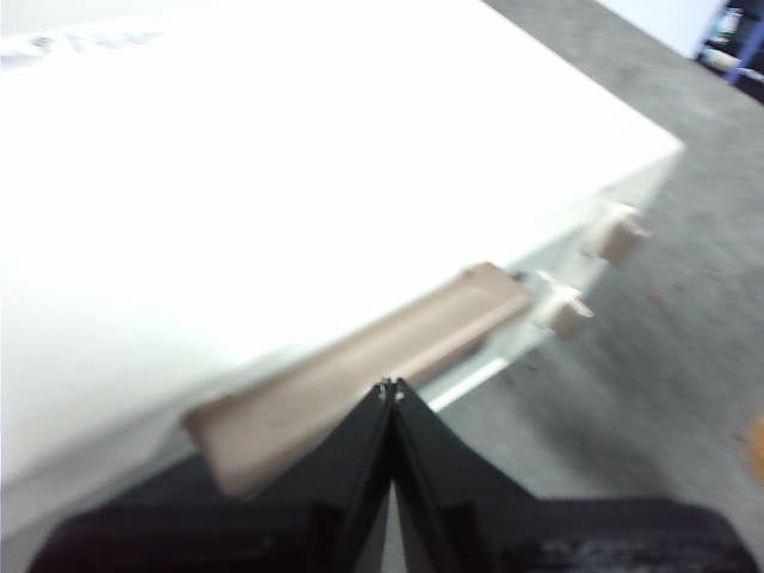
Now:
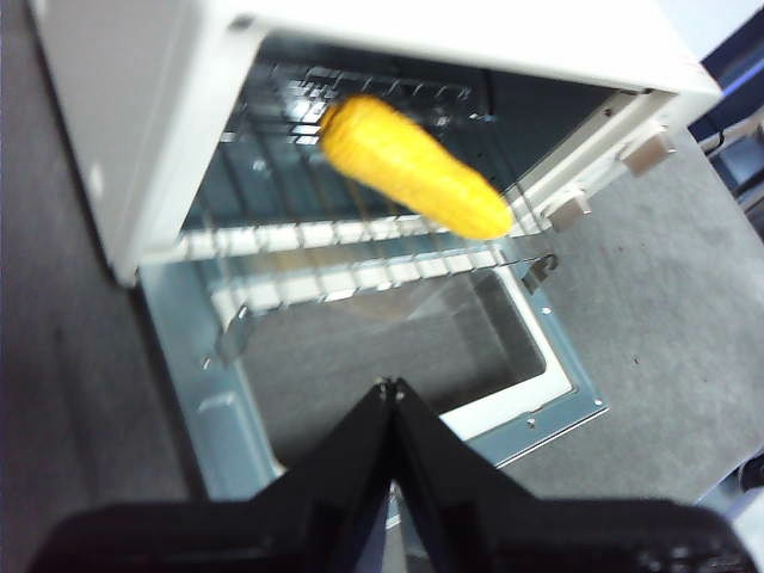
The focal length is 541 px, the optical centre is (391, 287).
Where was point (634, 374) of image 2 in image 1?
[738, 455]
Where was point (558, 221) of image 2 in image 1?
[560, 329]
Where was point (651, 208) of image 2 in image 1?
[709, 213]
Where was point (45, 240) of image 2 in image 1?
out of view
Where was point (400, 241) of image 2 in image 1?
hidden
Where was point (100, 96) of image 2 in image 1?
out of view
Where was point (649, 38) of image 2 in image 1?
[547, 143]
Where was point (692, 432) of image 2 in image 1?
out of view
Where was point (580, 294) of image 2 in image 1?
[638, 374]
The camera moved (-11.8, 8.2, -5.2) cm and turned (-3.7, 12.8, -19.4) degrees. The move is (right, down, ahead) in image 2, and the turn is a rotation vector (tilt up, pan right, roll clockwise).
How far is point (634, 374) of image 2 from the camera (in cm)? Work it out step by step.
Same point in image 1: (738, 455)
Lens distortion: small
Without the rotation = (738, 455) rotated by (3.7, -12.8, 19.4) degrees = (525, 478)
Parallax in x = 525 - 634 = -109 px
Pixels from centre = 525 - 391 = 134 px
Depth = (focal length · move right - pixels from centre · move ahead) / parallax = (541 · (-11.8) - 134 · (-5.2)) / (-109) = (-6383.8 - (-696.8)) / (-109) = -5687 / (-109) = 52.2 cm
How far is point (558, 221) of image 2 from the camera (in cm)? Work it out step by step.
Same point in image 1: (560, 329)
Lens distortion: small
Without the rotation = (560, 329) rotated by (3.7, -12.8, 19.4) degrees = (419, 325)
Parallax in x = 419 - 558 = -139 px
Pixels from centre = 419 - 391 = 28 px
Depth = (focal length · move right - pixels from centre · move ahead) / parallax = (541 · (-11.8) - 28 · (-5.2)) / (-139) = (-6383.8 - (-145.6)) / (-139) = -6238.2 / (-139) = 44.9 cm
